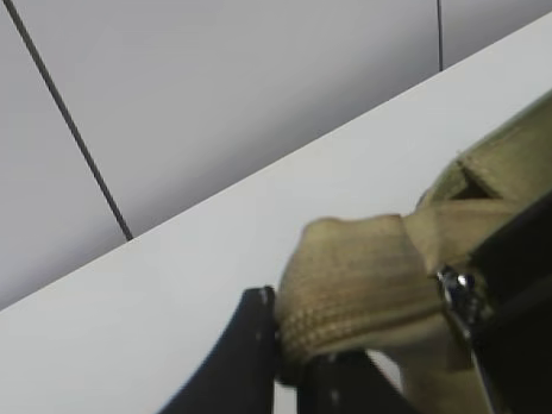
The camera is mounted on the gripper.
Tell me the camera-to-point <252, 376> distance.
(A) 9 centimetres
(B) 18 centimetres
(A)
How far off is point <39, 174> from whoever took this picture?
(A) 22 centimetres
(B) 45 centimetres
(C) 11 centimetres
(B)
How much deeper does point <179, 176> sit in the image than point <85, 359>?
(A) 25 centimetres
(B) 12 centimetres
(B)
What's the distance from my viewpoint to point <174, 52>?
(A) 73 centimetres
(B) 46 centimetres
(B)
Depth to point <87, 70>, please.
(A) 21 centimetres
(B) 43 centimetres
(B)
